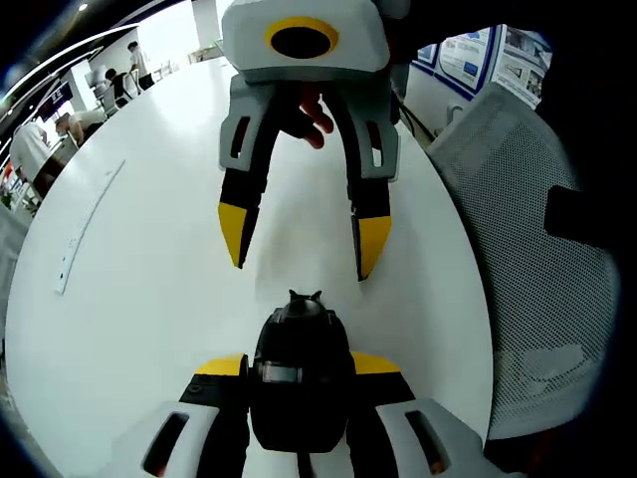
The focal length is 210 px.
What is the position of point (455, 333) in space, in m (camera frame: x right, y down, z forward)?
(0.140, 0.077, 0.155)

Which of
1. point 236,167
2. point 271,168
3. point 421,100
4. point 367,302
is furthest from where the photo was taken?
point 421,100

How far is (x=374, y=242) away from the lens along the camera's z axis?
0.132m

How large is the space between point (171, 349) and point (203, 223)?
0.440 feet

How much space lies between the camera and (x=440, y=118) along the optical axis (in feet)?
3.614

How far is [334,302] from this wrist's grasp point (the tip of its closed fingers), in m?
0.062

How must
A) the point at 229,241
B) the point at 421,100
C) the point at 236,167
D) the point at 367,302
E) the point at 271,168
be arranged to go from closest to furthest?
the point at 236,167
the point at 229,241
the point at 367,302
the point at 271,168
the point at 421,100

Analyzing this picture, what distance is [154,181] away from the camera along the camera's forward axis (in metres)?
0.248

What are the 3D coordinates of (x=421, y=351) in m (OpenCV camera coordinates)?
(0.098, 0.085, 0.150)

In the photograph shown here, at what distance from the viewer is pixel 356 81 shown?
84 millimetres

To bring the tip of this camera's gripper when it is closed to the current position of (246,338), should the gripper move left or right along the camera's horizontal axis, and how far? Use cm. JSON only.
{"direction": "left", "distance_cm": 5.4}

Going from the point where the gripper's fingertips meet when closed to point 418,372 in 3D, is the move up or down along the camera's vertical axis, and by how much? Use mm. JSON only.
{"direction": "down", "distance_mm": 44}

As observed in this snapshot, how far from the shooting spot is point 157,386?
126 mm

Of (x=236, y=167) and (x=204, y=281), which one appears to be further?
(x=204, y=281)

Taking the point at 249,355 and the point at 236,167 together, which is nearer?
the point at 236,167

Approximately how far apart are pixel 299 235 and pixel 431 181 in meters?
0.207

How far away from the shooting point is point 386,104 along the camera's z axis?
9.0 cm

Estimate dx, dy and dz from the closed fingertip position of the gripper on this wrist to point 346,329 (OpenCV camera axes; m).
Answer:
(0.027, 0.003, 0.045)

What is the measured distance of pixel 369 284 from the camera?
180 mm

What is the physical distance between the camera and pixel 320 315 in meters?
0.100

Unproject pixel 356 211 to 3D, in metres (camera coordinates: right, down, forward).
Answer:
(0.029, -0.025, 0.125)

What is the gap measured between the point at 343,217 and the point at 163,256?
0.198 metres

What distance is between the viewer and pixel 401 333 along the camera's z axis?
0.519ft

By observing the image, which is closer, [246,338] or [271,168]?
[246,338]

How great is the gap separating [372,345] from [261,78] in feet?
0.657

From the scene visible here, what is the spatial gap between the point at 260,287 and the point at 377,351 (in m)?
0.113

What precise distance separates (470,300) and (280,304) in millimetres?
194
